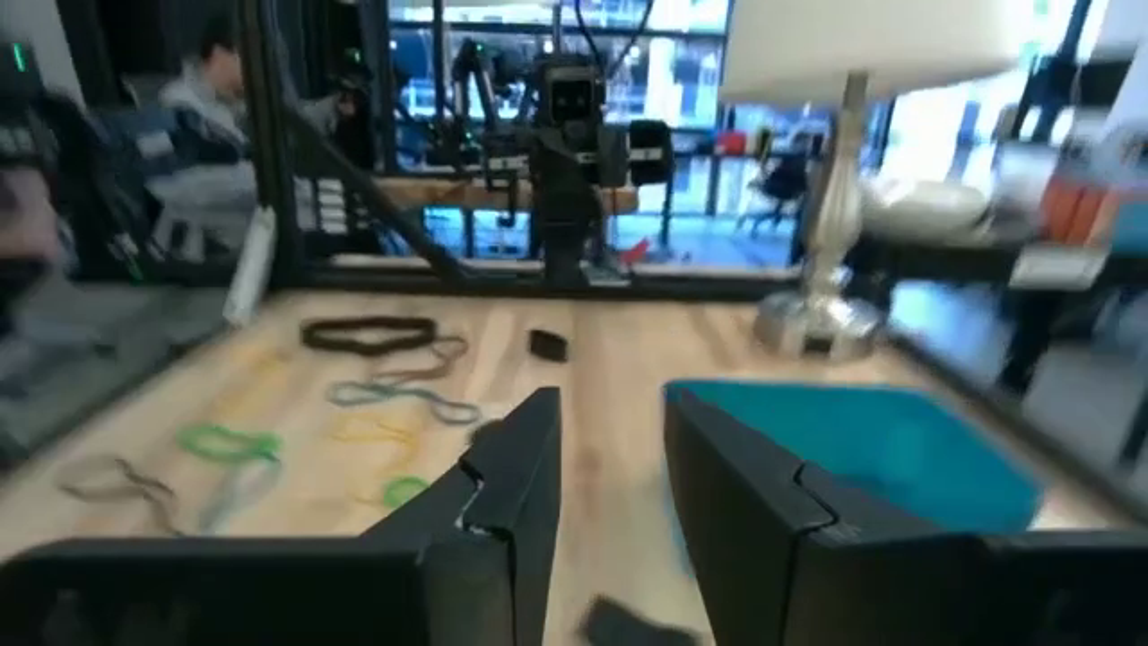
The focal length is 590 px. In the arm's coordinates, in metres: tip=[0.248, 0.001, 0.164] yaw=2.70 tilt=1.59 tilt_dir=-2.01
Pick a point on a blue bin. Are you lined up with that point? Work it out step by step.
Blue bin: pixel (879, 433)
Spot straight below the gripper: below the image
Offset right in the image ≈ 0.196 m
Offset up in the image ≈ 0.257 m
Image right, in the arm's axes = (cos(yaw), sin(yaw)) = (cos(2.70), sin(2.70)) = (-0.904, 0.427)
Image up, in the arm's axes = (-sin(yaw), cos(yaw)) = (-0.427, -0.904)
Move = offset right × image right + offset up × image up = 0.196 × (-0.904, 0.427) + 0.257 × (-0.427, -0.904) = (-0.287, -0.149) m
New position = tip + move = (0.248, 0.001) + (-0.287, -0.149) = (-0.039, -0.148) m
Distance to move = √((-0.287)² + (-0.149)²) = 0.323 m
Lined up (within 0.02 m)? 0.323 ≥ 0.02, so no
